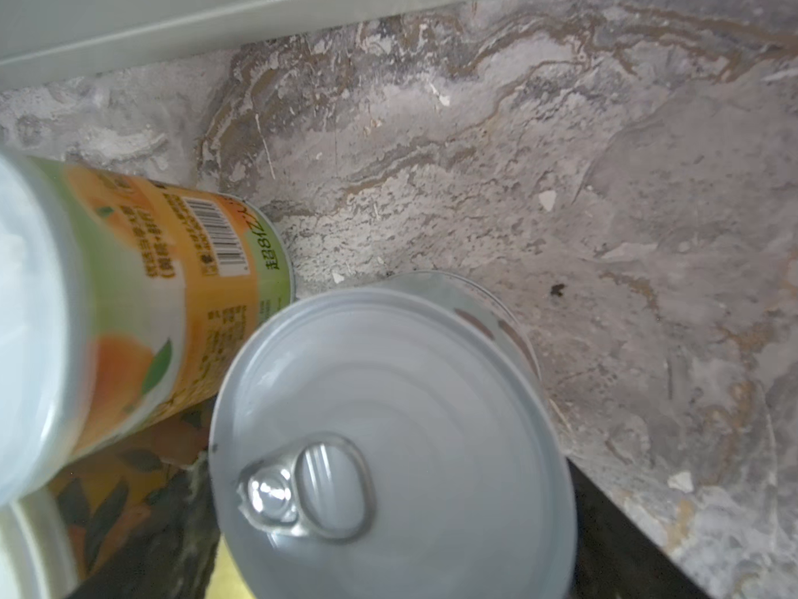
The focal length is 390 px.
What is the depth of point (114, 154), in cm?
17.9
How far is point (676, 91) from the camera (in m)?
0.112
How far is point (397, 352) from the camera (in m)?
0.075
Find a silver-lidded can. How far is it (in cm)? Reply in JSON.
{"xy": [392, 478], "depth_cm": 7.7}
